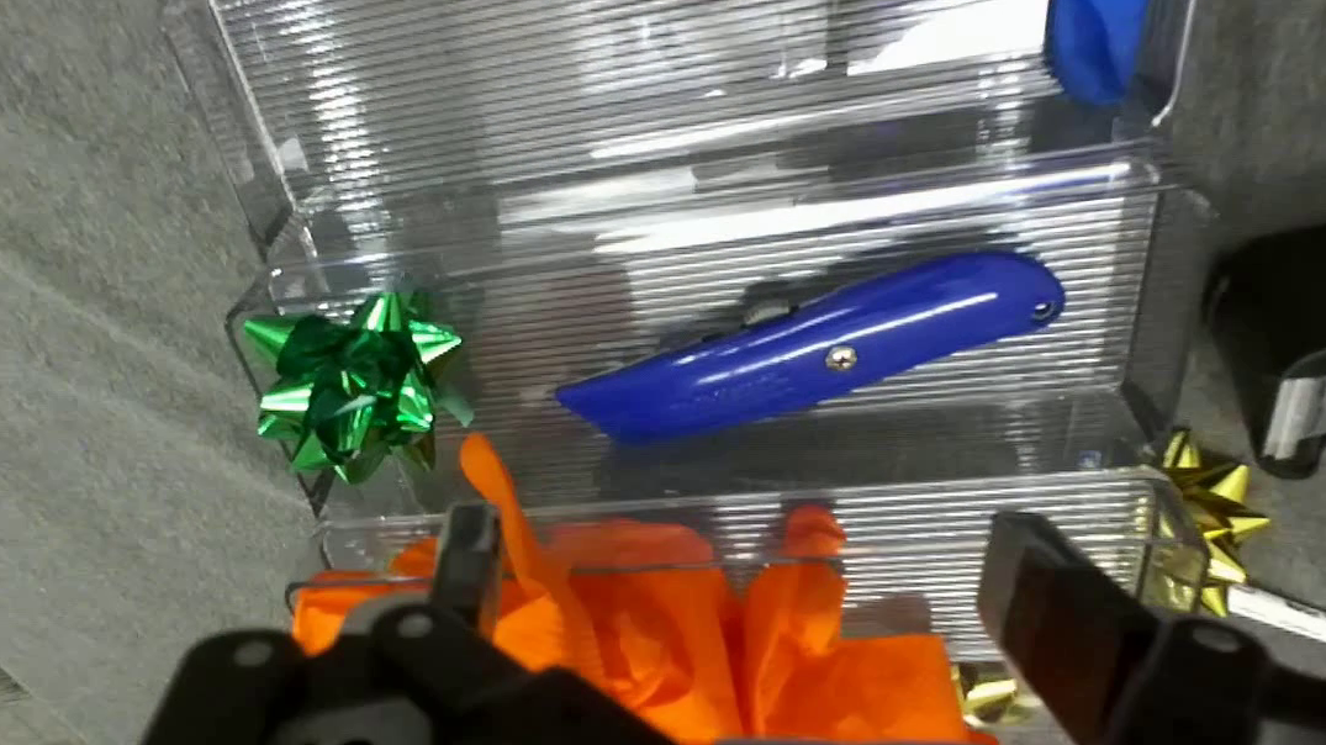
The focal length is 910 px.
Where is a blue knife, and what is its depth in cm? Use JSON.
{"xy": [815, 348], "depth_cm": 24.8}
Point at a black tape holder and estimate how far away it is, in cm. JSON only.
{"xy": [1271, 318], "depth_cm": 24.5}
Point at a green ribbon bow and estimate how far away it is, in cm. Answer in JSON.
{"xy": [353, 397], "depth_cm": 26.8}
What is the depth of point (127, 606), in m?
0.459
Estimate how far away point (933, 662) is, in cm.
27.2
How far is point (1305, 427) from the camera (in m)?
0.234
